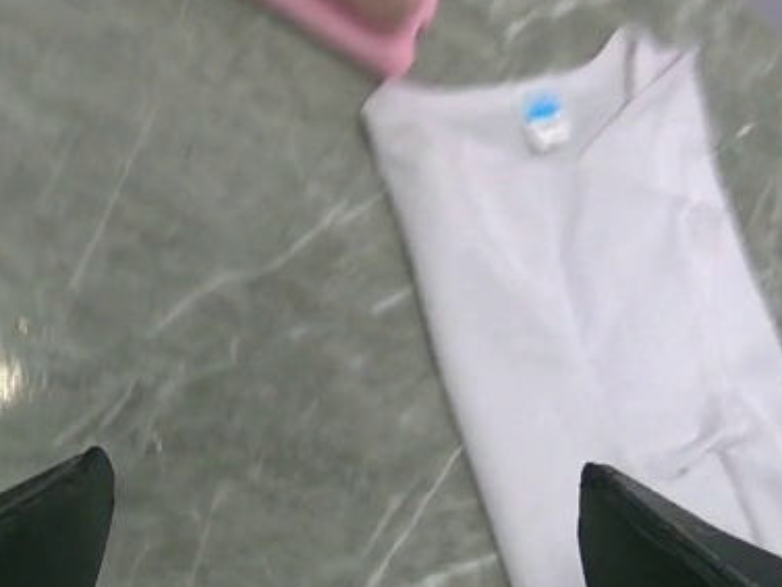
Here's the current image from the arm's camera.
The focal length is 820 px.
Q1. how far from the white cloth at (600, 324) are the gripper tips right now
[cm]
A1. 32.4

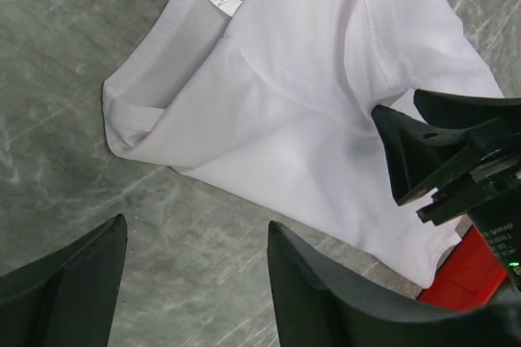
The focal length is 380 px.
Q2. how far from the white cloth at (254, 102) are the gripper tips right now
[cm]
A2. 13.8

